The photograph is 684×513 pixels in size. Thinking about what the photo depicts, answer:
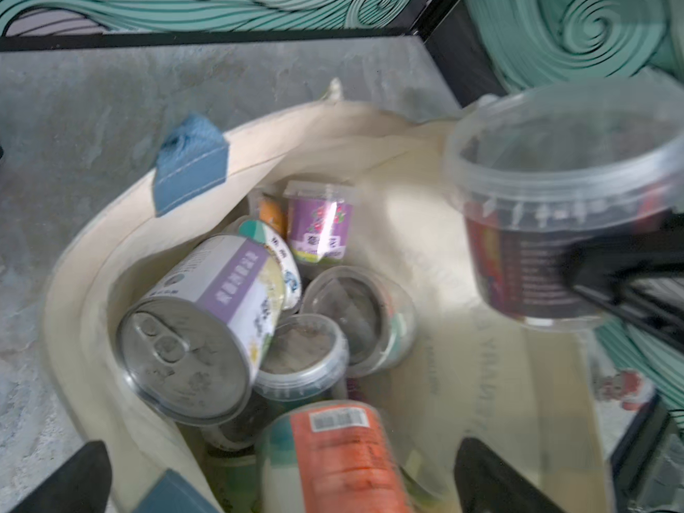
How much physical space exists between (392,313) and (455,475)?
0.578ft

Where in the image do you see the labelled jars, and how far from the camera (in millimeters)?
[200, 324], 165 millimeters

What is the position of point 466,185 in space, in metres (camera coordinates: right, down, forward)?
(0.042, -0.024, 0.133)

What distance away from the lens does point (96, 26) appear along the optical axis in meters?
0.37

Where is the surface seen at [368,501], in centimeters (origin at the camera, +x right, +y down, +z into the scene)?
(1.1, 10.9, 17.1)

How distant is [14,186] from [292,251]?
0.844 ft

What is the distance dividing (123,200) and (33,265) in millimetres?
212

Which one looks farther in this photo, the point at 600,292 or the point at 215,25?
the point at 215,25

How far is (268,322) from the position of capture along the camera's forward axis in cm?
19.5

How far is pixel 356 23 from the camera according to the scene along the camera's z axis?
63.8 centimetres

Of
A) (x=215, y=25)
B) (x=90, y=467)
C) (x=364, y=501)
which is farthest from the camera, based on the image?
(x=215, y=25)

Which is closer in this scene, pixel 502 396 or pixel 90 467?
pixel 90 467

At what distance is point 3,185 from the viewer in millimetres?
262

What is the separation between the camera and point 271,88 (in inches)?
18.43

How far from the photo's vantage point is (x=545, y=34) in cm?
63.3

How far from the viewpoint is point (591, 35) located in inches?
23.60

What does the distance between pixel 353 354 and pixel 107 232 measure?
188mm

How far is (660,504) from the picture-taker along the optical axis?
22.71 inches
